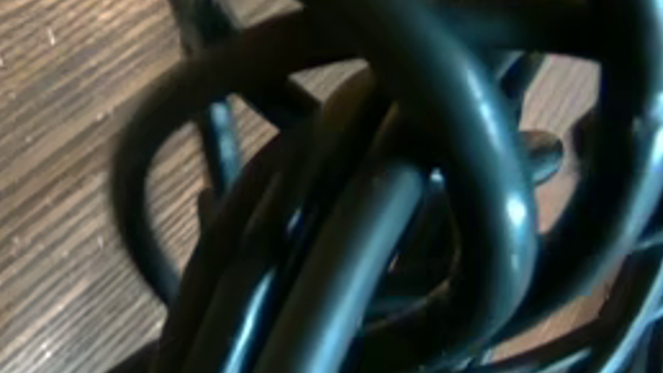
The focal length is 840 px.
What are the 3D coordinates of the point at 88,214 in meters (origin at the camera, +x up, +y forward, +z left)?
(-0.006, 0.164, 0.049)

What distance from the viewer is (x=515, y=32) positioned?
7.4 centimetres

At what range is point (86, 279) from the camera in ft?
0.541

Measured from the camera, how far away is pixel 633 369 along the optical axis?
45.2 centimetres

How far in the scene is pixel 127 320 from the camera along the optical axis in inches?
6.93

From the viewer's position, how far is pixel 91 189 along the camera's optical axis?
0.164 meters

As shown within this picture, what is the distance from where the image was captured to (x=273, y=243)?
0.072 m

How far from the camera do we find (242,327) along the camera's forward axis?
0.070 meters

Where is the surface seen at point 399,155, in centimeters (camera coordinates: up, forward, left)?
(0.2, 6.9, -0.5)

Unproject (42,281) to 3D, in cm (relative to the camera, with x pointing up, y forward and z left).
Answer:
(-1.8, 15.5, 5.6)

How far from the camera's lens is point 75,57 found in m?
0.157

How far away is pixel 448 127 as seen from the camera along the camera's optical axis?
67 millimetres
